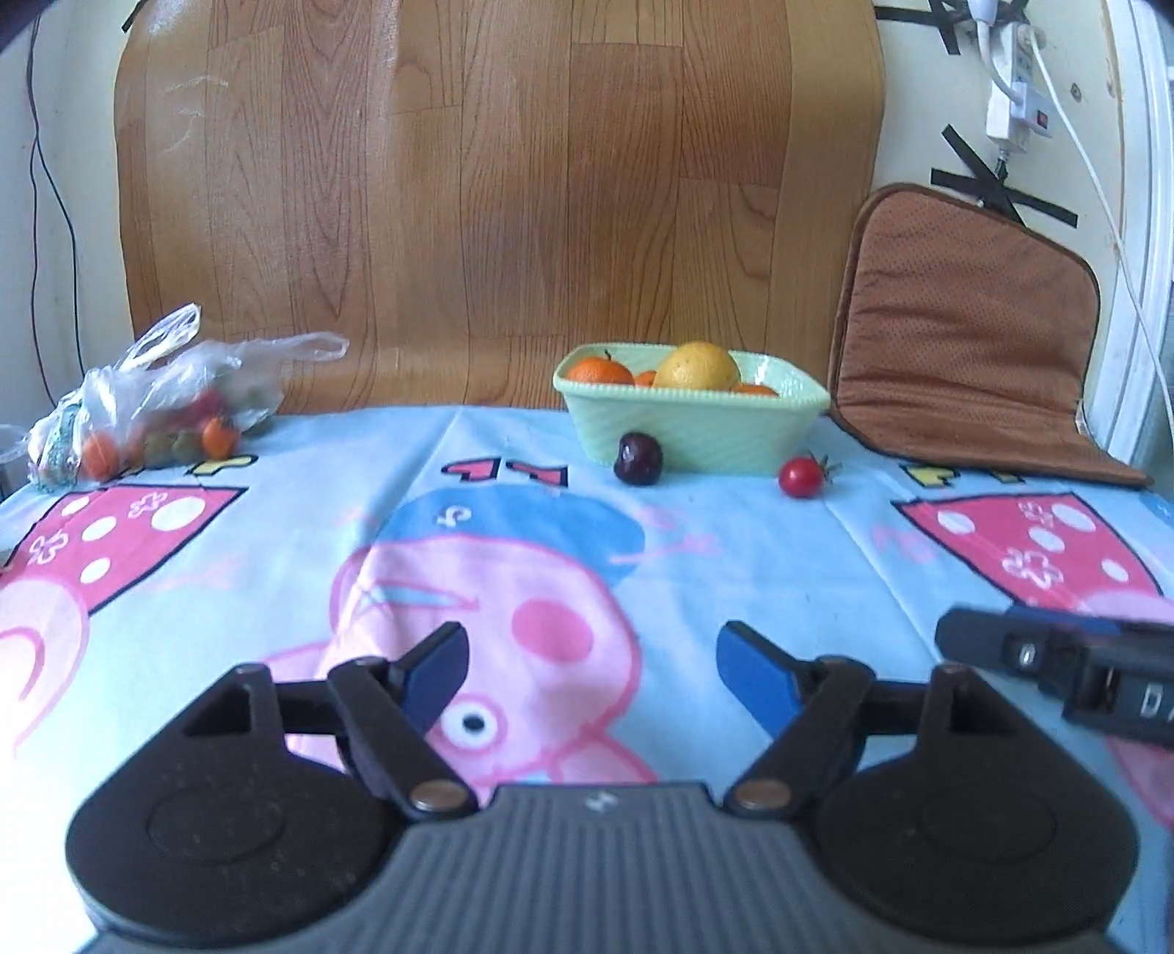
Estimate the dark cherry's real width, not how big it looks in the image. Somewhere near 26 mm.
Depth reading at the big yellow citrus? Looks like 335 mm.
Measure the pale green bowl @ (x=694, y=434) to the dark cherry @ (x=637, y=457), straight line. Just about 39 mm.
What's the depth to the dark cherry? 302 mm.
